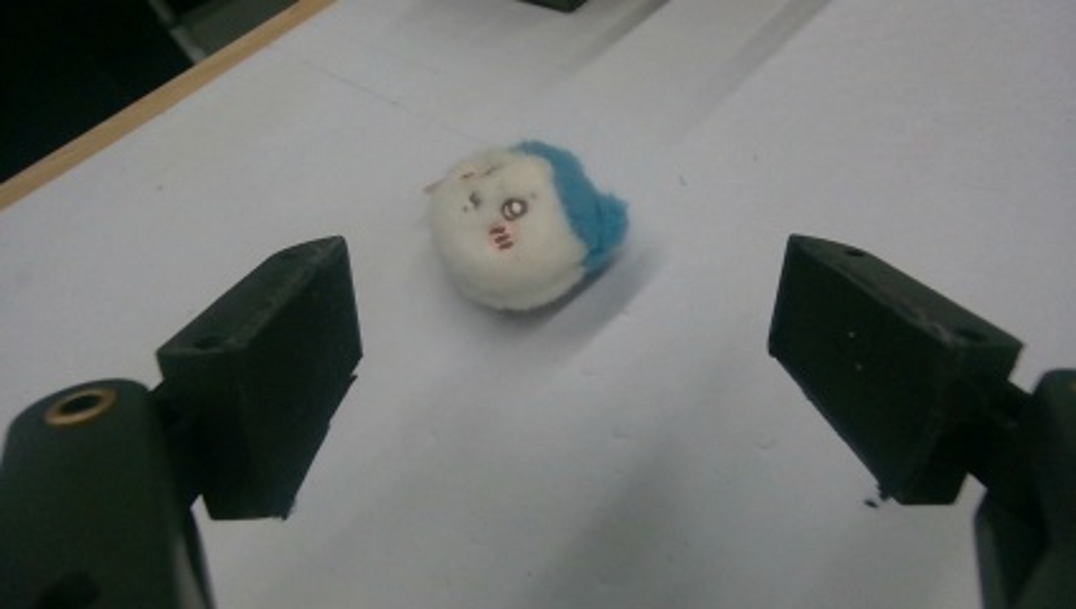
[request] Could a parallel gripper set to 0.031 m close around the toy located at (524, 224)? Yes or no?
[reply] No.
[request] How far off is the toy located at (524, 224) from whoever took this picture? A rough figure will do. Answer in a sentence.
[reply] The depth of the toy located at (524, 224) is 16 cm.
